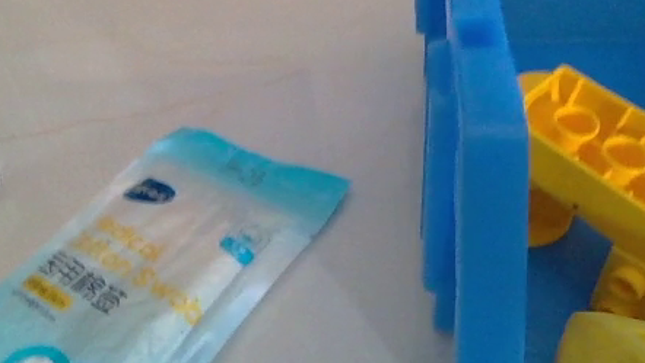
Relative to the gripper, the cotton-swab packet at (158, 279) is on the left.
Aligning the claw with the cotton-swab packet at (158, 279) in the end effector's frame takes 3.9 cm left and 6.4 cm down.
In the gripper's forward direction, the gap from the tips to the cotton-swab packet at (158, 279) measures 9.2 cm.
